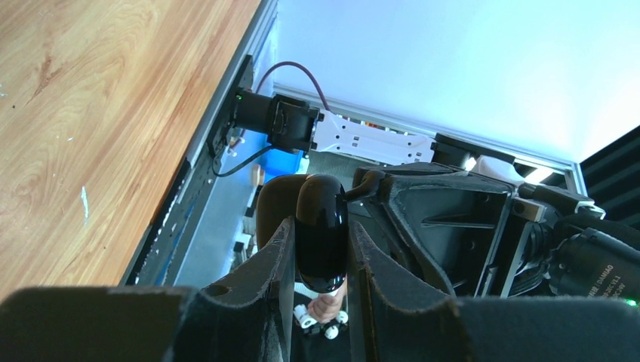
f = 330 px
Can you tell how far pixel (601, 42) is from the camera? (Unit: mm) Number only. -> 654
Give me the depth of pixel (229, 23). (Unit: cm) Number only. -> 44.4
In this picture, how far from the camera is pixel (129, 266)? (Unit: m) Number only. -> 0.332
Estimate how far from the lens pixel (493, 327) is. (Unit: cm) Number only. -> 3.2
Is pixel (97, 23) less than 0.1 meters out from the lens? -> no
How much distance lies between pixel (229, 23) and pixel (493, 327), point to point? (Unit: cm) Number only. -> 49.7
